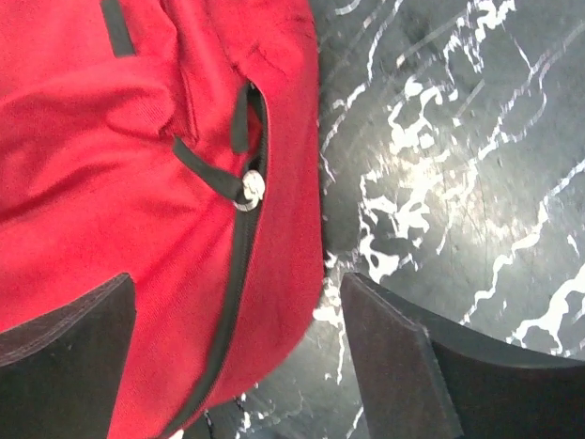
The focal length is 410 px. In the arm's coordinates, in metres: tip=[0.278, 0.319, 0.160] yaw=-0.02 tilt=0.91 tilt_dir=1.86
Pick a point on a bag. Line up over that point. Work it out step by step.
Bag: at (35, 139)
Spot straight below the gripper: (260, 263)
Offset right in the picture ≈ -0.138 m
Offset up in the picture ≈ 0.067 m
Picture right, in the arm's axes = (cos(yaw), sin(yaw)) = (cos(-0.02), sin(-0.02)) = (1.000, -0.020)
Picture up, in the arm's axes = (-sin(yaw), cos(yaw)) = (0.020, 1.000)
Move = offset right × picture right + offset up × picture up = -0.138 × (1.000, -0.020) + 0.067 × (0.020, 1.000) = (-0.137, 0.070) m
New position = tip + move = (0.278, 0.319) + (-0.137, 0.070) = (0.141, 0.389) m
Length of the move = √((-0.137)² + 0.070²) = 0.154 m
Lined up already (within 0.02 m)? 0.154 ≥ 0.02, so no
